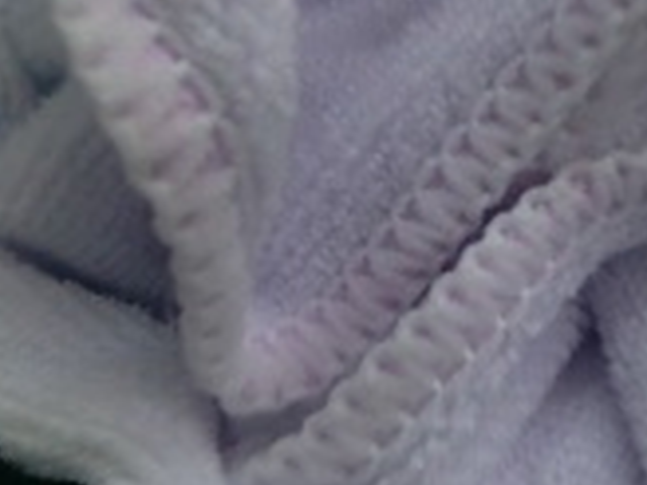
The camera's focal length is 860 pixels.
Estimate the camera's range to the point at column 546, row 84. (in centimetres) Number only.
5.9

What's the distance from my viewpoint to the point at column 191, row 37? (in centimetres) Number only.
6.1

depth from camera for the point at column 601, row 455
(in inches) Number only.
2.5

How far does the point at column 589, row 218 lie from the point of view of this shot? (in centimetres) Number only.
6.1

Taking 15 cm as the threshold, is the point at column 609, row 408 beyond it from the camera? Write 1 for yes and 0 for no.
0

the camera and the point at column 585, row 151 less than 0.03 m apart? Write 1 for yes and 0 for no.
0

